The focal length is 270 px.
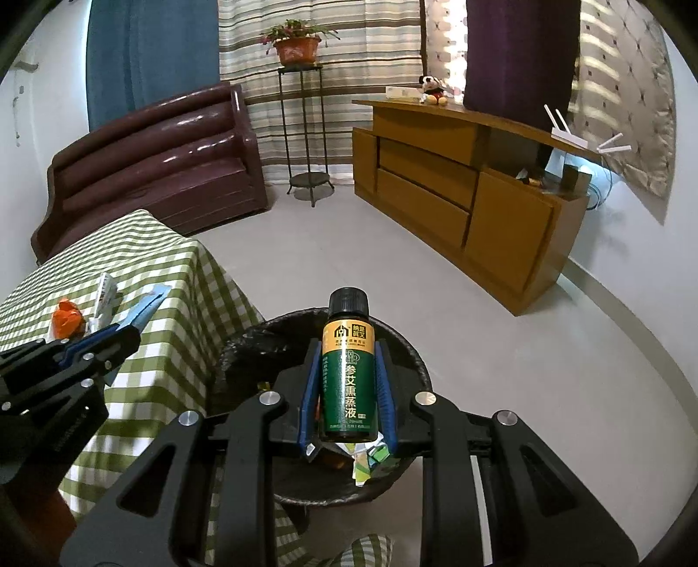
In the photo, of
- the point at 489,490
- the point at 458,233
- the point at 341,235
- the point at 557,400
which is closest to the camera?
the point at 489,490

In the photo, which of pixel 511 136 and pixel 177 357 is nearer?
pixel 177 357

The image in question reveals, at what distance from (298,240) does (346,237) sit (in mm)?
253

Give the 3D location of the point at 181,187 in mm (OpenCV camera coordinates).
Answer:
(-1031, -567, 1338)

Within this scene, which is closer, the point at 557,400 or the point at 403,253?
the point at 557,400

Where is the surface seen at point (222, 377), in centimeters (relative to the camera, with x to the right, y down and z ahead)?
(-13.1, 10.0, 24.1)

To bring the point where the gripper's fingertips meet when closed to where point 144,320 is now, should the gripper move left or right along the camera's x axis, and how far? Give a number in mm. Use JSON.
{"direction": "left", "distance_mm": 138}

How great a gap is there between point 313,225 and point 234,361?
1.317m

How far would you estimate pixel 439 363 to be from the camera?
0.789 m

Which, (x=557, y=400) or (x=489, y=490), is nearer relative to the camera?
(x=489, y=490)

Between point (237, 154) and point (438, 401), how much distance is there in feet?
6.527

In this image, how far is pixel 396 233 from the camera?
1394 millimetres

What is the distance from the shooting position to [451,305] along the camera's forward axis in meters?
0.982

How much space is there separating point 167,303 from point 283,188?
1949 mm

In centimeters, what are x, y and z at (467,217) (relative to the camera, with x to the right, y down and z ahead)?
(45.8, -24.6, 96.5)

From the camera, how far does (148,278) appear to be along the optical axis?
0.781ft

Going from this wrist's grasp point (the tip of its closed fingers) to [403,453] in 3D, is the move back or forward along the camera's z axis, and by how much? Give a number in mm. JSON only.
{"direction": "back", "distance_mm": 66}

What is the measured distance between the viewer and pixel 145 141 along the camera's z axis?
137.1cm

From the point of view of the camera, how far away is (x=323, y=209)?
5.429ft

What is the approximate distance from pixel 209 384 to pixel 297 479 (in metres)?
0.130

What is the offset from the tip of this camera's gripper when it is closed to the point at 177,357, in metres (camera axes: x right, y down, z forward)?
(-0.142, 0.027, 0.051)

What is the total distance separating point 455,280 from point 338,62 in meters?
1.634

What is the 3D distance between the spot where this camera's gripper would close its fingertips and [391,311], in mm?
871

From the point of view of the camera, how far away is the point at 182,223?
1433 mm

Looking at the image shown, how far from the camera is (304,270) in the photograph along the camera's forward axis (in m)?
1.194

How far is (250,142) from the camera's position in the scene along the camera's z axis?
1.365 m

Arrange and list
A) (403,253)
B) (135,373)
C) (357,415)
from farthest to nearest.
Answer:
(403,253) → (135,373) → (357,415)
